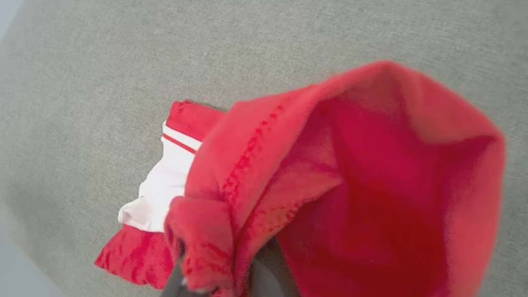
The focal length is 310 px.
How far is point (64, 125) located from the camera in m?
0.33

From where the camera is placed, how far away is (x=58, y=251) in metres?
0.31

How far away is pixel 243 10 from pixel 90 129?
20.5 centimetres

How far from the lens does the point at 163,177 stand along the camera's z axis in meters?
0.25

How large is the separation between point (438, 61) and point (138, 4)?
1.030 feet

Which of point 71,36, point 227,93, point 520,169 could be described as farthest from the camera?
point 71,36

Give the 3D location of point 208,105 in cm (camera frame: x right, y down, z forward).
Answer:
(-5.1, -3.9, 27.5)

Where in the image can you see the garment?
(365, 187)

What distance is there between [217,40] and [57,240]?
0.903 ft

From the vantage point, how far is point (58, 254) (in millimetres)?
305

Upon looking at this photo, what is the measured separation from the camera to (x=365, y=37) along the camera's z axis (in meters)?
0.26

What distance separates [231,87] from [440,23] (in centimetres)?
17.3

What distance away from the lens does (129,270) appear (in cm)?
23.3

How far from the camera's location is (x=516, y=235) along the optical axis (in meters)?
0.20

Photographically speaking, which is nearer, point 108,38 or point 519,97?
point 519,97

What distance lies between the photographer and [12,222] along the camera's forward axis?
0.34m

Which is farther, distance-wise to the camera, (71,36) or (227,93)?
(71,36)

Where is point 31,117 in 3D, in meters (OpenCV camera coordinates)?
(-0.295, -0.039, 0.353)
